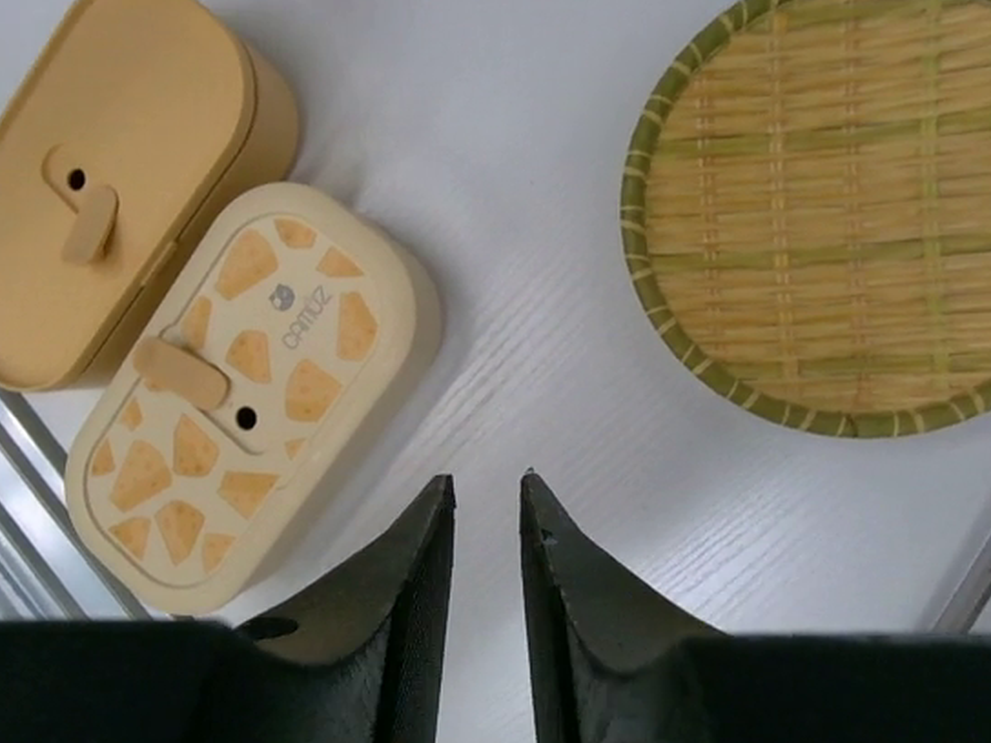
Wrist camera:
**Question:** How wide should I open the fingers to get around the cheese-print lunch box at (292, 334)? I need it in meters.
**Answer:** Approximately 0.097 m.

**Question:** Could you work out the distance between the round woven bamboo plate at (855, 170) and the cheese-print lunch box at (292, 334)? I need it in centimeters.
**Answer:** Straight line: 23.1 cm.

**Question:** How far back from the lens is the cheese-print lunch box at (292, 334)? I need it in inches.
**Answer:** About 11.3 in.

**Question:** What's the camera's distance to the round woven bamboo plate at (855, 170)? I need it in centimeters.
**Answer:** It's about 27.6 cm away.

